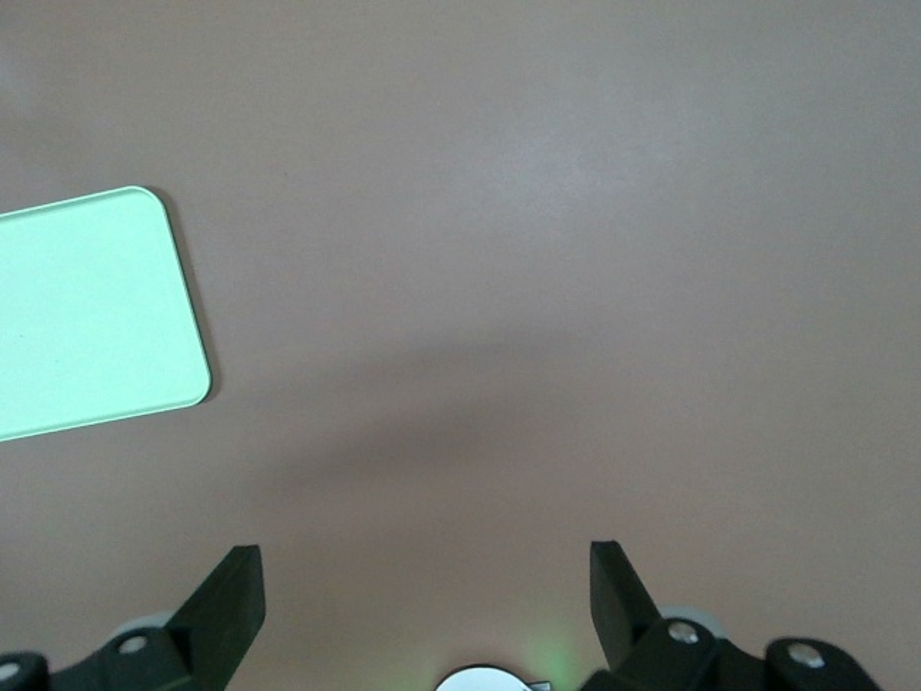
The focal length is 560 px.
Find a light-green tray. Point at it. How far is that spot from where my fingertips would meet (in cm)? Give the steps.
Where the fingertips would meet: pixel (427, 550), depth ≈ 16.4 cm
Light-green tray: pixel (101, 341), depth ≈ 67.9 cm
Ahead = object depth − fingertip depth = 67.9 − 16.4 = 51.5 cm
Right of the fingertips ≈ -43.5 cm
Down from the fingertips ≈ -6.7 cm
Total distance = √(ahead² + right² + down²) = √(51.5² + (-43.5)² + (-6.7)²) = 67.7 cm
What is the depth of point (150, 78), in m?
0.622
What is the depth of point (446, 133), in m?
0.614
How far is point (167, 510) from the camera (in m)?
0.719
